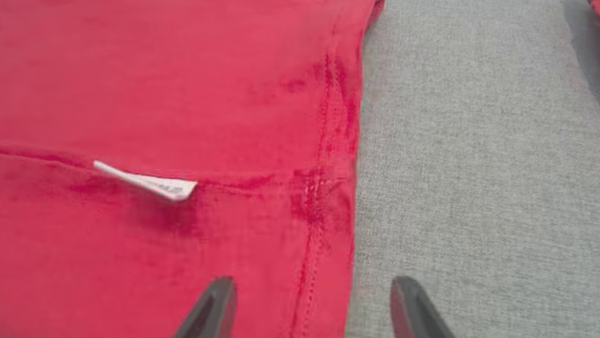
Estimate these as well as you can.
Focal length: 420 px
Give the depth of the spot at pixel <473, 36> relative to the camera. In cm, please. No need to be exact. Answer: The spot at pixel <473, 36> sits about 25cm away.
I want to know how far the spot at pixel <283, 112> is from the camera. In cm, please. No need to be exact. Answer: Maybe 19cm.
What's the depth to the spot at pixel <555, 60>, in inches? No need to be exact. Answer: Somewhere near 9in.
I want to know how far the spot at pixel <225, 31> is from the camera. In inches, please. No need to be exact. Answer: Roughly 9in from the viewpoint.
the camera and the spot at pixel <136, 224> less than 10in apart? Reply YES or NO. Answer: YES
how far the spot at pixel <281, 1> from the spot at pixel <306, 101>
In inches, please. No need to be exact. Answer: 4in or so.
